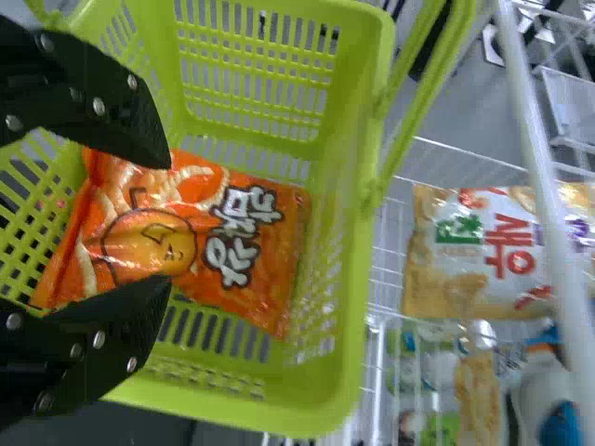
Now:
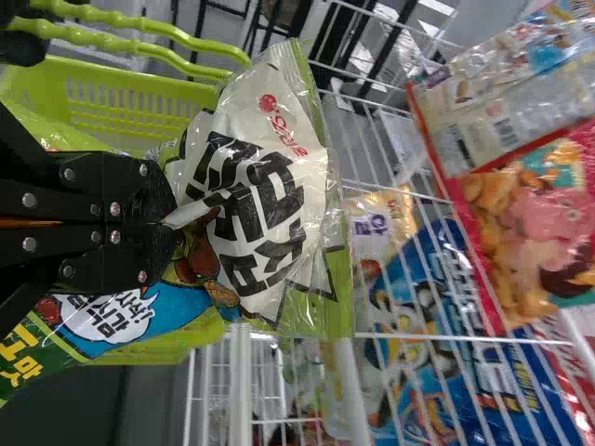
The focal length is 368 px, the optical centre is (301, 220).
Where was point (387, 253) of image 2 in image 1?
[588, 283]
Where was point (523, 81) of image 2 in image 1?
out of view
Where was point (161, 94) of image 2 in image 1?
[290, 16]
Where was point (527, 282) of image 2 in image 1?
out of view
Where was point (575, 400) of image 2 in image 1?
out of view
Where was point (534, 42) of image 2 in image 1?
out of view
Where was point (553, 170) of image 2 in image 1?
out of view
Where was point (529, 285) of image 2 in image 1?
out of view
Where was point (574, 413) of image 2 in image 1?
out of view
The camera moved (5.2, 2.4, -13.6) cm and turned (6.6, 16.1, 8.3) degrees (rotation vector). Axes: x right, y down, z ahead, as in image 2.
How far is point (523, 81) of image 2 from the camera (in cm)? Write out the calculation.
Same point in image 1: out of view, so can't triangulate
Estimated depth ≈ 38.5 cm
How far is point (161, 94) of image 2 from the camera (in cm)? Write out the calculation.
Same point in image 1: (290, 16)
Lens distortion: small
Corrected for the turn = (290, 16) rotated by (-6.6, -16.1, -8.3) degrees = (159, 69)
Parallax in y = 69 - 94 = -25 px
Pixels from centre = 69 - 220 = -151 px
Depth = (focal length × move down - pixels from centre × move ahead) / parallax = (368 × 2.4 - (-151) × (-13.6)) / (-25) = (883.2 - 2053.6) / (-25) = -1170.4 / (-25) = 46.8 cm
